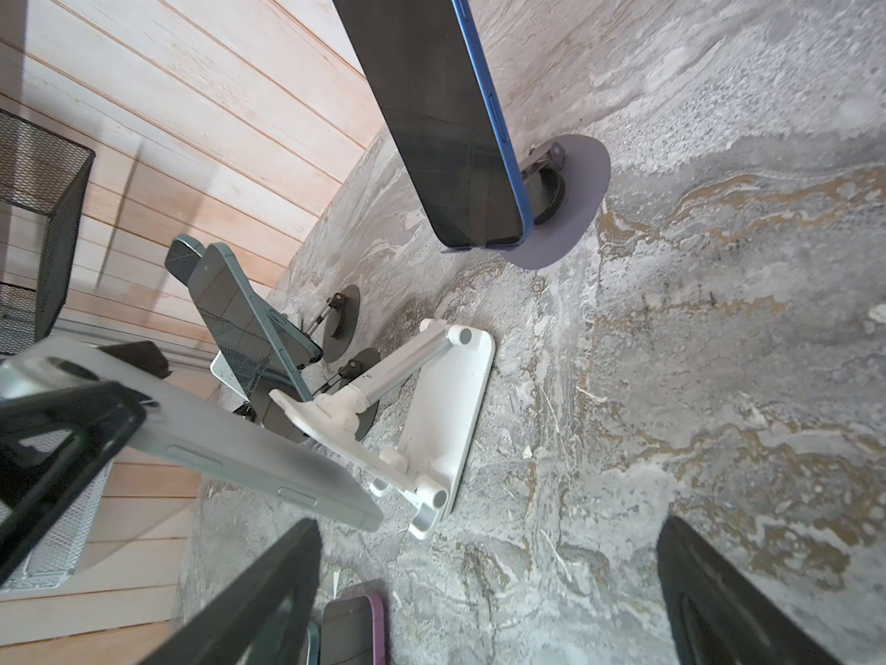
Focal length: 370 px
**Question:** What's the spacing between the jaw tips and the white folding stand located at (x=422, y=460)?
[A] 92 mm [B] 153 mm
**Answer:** B

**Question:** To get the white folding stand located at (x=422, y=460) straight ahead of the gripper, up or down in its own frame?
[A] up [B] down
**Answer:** B

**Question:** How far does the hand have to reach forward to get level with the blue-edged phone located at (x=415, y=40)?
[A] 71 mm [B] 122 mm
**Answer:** B

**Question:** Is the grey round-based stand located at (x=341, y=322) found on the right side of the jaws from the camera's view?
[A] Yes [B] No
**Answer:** B

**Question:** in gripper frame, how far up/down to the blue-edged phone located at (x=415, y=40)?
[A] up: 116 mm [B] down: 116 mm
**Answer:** A

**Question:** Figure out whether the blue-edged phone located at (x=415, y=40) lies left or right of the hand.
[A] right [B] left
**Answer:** B

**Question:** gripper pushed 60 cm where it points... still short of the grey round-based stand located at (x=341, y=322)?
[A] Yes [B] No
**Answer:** B

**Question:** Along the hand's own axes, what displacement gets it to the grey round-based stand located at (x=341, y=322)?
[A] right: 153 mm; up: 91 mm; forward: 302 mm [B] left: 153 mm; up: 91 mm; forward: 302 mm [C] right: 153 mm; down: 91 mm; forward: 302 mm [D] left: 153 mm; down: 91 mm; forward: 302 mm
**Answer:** D

